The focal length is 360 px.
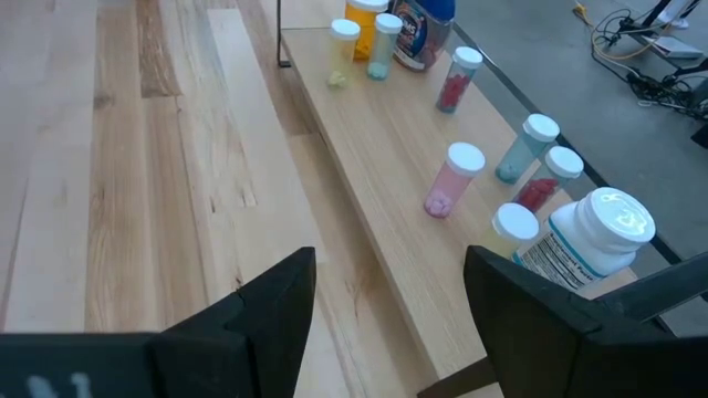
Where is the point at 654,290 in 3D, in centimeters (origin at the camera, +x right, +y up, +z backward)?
(10.5, -3.2, -12.7)

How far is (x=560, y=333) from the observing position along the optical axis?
0.06 m

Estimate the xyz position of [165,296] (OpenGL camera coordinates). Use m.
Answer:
(-0.141, -0.069, -0.259)

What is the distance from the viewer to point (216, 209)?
12.22 inches

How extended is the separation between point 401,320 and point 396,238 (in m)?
0.07

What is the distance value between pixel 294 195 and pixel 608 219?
9.55 inches

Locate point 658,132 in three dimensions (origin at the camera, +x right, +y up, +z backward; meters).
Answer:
(1.821, 0.424, -2.154)

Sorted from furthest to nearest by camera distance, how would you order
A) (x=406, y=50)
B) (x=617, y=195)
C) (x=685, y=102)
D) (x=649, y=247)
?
(x=685, y=102) > (x=649, y=247) > (x=406, y=50) > (x=617, y=195)

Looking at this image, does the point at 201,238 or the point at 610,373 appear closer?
the point at 610,373

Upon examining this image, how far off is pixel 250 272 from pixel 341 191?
115 mm

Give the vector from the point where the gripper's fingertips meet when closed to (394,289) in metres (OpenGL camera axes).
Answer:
(0.014, -0.043, -0.143)

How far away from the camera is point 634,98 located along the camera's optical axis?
2.36 m

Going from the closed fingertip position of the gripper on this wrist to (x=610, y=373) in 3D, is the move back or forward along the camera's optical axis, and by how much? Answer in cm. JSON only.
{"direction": "back", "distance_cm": 5.7}

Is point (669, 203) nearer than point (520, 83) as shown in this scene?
Yes

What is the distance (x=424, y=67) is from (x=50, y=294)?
0.39 meters

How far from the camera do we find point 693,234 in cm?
164.4

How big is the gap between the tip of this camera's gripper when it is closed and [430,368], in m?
0.15

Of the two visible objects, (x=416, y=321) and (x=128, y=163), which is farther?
(x=128, y=163)

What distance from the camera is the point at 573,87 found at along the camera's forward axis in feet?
7.55

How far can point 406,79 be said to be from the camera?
0.40 meters

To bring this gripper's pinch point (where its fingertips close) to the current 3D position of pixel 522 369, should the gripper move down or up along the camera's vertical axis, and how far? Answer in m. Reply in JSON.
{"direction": "down", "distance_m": 0.017}

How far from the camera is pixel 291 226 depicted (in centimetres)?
31.4

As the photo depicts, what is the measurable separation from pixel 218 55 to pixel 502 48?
2491 millimetres

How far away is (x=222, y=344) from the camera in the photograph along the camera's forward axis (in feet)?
0.17

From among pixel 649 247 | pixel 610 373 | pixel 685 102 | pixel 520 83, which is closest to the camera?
pixel 610 373

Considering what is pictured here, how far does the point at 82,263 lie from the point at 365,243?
0.22m

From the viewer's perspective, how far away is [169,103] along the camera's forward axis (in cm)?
37.7
